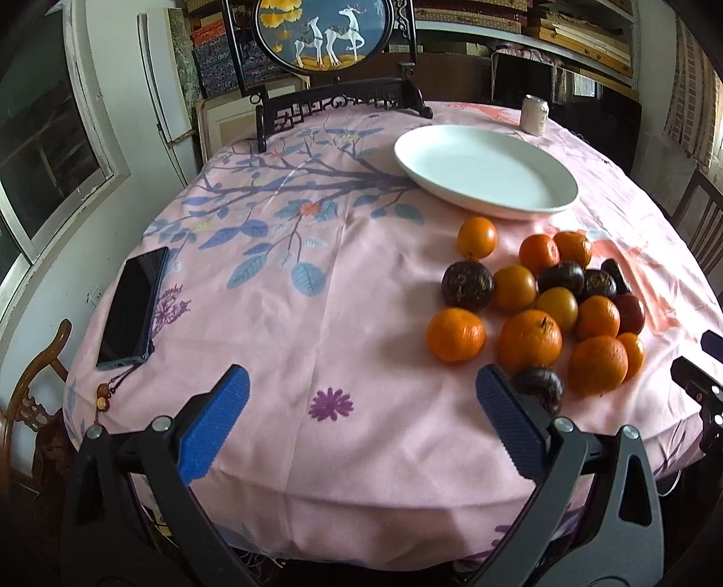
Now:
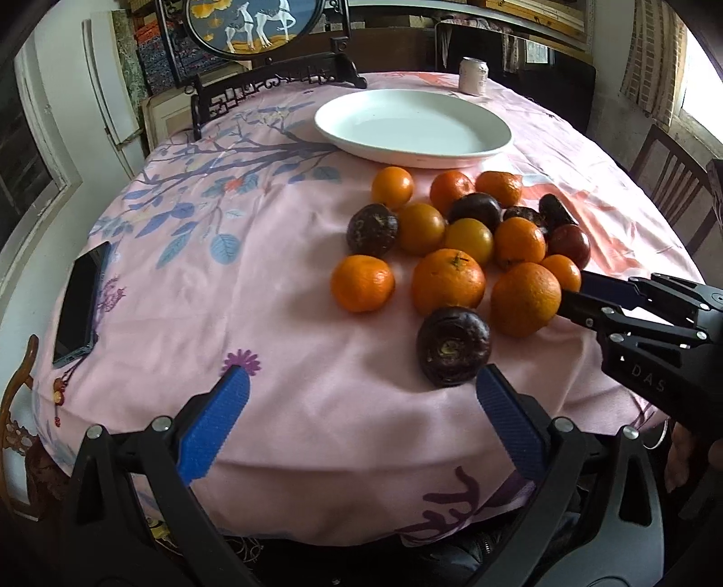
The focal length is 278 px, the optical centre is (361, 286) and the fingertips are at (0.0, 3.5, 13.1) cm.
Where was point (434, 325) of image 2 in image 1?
[522, 382]
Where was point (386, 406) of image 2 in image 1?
[476, 451]
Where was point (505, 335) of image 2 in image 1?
[575, 393]
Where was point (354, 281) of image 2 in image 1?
[455, 336]
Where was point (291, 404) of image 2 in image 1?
[390, 448]
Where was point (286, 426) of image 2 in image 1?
[386, 468]
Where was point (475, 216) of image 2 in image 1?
[566, 285]
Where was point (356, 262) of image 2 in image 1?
[456, 317]
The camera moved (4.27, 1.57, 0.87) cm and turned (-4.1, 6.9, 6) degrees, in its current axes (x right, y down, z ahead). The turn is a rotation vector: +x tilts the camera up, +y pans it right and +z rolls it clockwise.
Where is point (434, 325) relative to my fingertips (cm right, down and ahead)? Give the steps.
In image 1: (522, 382)
Lens distortion: too large to triangulate
Estimated depth ≈ 13.4 cm
Right of the camera = (x - centre x) * depth / focal length = (434 - 361) * 13.4 / 278 = 3.5 cm
Down from the camera = (y - centre y) * depth / focal length = (325 - 286) * 13.4 / 278 = 1.9 cm
Offset = (right, down, depth) - fingertips = (3.5, 1.9, 13.4) - (0.0, 3.5, 13.1) = (3.5, -1.6, 0.3) cm
Would closing now pinch that exact spot? maybe
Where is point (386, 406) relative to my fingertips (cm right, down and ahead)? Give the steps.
In image 1: (476, 451)
Lens distortion: too large to triangulate
Estimated depth ≈ 12.8 cm
Right of the camera ≈ 1.2 cm
Down from the camera ≈ 5.9 cm
Offset = (right, down, depth) - fingertips = (1.2, 5.9, 12.8) - (0.0, 3.5, 13.1) = (1.2, 2.4, -0.3) cm
Would closing now pinch that exact spot? no
